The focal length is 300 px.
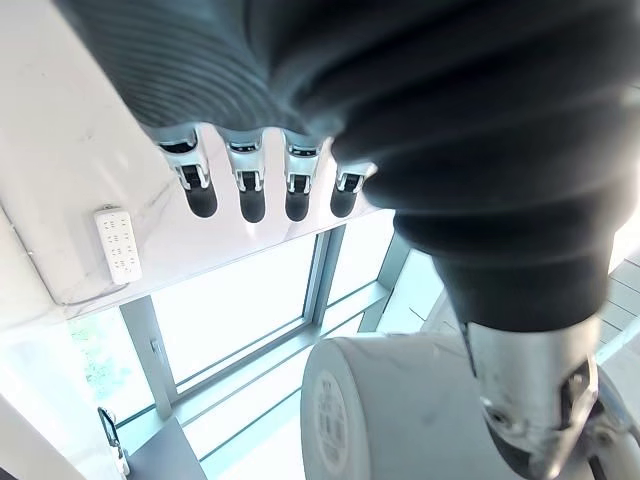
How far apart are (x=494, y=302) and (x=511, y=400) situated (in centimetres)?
3.4

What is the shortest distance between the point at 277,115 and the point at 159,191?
806 millimetres

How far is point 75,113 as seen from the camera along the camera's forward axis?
1.895 feet

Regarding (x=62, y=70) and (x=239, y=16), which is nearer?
(x=239, y=16)

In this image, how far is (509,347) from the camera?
0.07 m

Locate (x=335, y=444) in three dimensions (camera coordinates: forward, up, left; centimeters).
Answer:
(14.5, -9.5, -0.4)

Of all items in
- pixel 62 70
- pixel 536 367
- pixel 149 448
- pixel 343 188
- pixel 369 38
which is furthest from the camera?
pixel 149 448

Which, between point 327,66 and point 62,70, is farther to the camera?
point 62,70

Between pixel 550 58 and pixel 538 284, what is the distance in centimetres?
4.1

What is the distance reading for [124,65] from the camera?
0.07 metres

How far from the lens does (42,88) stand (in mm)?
528

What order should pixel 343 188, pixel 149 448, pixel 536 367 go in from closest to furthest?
1. pixel 536 367
2. pixel 343 188
3. pixel 149 448

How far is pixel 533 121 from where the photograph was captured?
51 millimetres

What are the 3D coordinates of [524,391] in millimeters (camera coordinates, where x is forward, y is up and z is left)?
(78, -37, -51)

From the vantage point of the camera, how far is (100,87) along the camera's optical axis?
0.58m

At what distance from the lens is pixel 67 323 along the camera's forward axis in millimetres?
804

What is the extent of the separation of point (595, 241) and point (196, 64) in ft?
0.29

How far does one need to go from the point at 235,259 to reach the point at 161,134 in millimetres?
1029

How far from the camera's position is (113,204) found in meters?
0.72

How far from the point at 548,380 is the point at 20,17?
2.527 feet

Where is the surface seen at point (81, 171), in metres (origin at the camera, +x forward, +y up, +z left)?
(0.640, 0.159, 0.520)

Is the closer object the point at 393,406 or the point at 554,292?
the point at 554,292

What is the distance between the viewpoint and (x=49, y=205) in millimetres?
640
